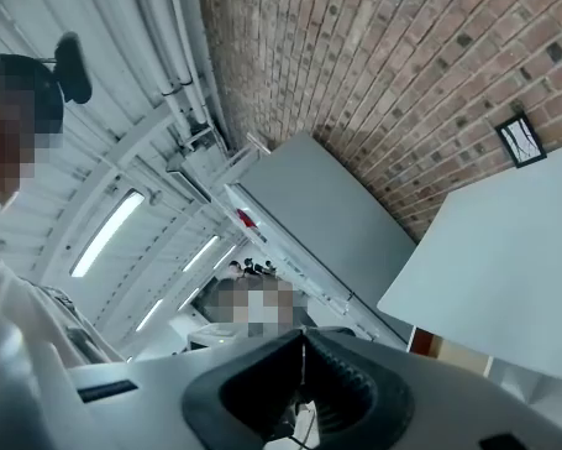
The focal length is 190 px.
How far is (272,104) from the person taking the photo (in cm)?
118.5

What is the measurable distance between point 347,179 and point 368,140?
0.813ft

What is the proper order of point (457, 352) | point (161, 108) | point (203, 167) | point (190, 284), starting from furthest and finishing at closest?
point (190, 284) → point (203, 167) → point (161, 108) → point (457, 352)

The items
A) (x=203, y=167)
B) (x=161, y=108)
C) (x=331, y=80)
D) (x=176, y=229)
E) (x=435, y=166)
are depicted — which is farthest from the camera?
(x=176, y=229)

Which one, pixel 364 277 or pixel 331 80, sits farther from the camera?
pixel 364 277

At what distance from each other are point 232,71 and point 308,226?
1268mm

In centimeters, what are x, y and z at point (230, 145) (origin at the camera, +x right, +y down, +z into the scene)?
(-70.3, -108.6, 248.9)

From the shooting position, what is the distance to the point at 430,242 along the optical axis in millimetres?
532

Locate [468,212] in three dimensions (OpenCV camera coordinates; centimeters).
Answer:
(61.4, -5.7, 44.3)

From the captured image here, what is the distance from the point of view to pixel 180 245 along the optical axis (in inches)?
156.86

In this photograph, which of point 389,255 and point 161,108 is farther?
point 161,108

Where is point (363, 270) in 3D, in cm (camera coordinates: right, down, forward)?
(43.1, 23.5, 90.2)

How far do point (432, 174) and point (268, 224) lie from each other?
0.792 m

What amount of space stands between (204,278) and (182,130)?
3.744 metres

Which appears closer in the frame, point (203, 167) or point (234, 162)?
point (234, 162)

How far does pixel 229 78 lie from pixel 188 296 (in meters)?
5.022

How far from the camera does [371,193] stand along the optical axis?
3.569 ft

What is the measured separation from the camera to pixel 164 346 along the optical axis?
14.401 feet

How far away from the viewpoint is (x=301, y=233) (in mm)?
919

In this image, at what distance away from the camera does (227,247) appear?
4700 mm

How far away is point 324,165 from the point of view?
1.009 m

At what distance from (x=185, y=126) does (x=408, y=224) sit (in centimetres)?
202.8

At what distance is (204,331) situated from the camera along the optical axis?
8.14 inches
